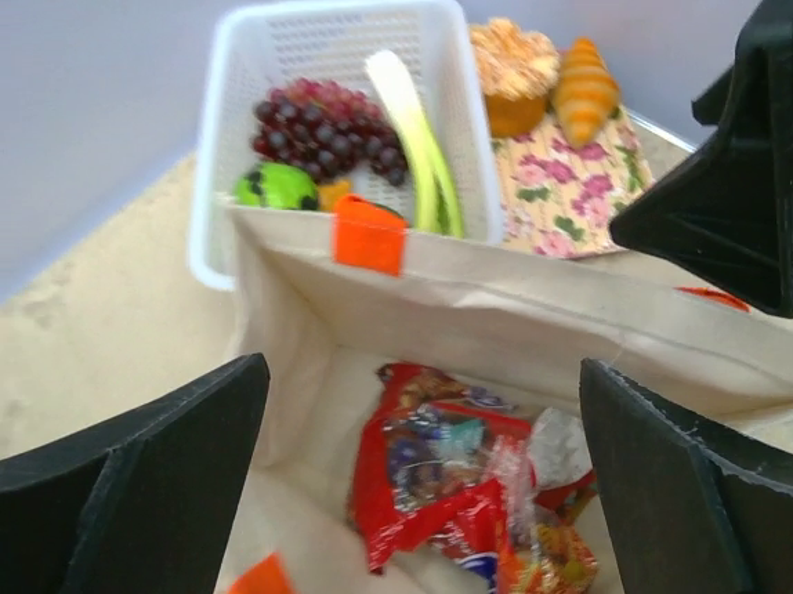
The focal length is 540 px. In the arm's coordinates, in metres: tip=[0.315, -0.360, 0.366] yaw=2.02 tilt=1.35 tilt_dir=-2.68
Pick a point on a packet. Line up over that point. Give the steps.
Packet: pixel (442, 484)
Where the gripper would land: (443, 491)
Error right in the picture ≈ 0.000 m
Error up in the picture ≈ 0.004 m
Picture right, in the arm's axes = (cos(yaw), sin(yaw)) = (cos(2.02), sin(2.02)) = (-0.434, 0.901)
Picture up, in the arm's axes = (-sin(yaw), cos(yaw)) = (-0.901, -0.434)
Move = error right × picture right + error up × picture up = 0.000 × (-0.434, 0.901) + 0.004 × (-0.901, -0.434) = (-0.004, -0.002) m
Target = tip + move = (0.315, -0.360) + (-0.004, -0.002) = (0.311, -0.362) m
Distance to move = √((-0.004)² + (-0.002)²) = 0.004 m
Lined up already (within 0.02 m)? 0.004 < 0.02, so yes
